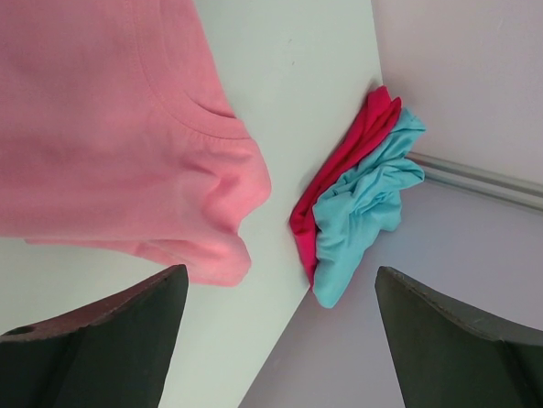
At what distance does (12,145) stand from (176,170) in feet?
0.305

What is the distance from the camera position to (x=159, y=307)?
11.9 centimetres

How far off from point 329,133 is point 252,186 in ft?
0.506

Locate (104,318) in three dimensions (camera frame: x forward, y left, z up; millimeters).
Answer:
(85, 39, -27)

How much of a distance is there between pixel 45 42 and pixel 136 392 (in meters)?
0.165

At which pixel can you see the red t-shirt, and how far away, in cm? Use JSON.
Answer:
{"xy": [352, 155], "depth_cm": 41.8}

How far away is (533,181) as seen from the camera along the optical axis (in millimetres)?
474

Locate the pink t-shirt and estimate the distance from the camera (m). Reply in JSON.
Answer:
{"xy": [96, 124], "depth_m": 0.204}

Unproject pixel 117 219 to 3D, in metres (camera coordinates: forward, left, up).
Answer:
(0.218, 0.093, -0.009)

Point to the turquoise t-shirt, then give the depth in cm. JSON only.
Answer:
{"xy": [365, 202], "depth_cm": 43.8}

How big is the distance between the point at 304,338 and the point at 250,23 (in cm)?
41.5

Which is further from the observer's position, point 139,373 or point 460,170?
point 460,170

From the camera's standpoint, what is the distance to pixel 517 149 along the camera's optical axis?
44.6 cm

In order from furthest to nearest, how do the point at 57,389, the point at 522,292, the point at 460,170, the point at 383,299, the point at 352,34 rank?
the point at 460,170
the point at 522,292
the point at 352,34
the point at 383,299
the point at 57,389

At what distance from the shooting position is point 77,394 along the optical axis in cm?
7.3

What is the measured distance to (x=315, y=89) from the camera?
13.91 inches

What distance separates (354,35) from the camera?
0.376m

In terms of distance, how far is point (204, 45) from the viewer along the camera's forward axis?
23.9cm

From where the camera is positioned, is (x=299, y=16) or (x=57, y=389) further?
(x=299, y=16)

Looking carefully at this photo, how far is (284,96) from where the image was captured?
1.052ft
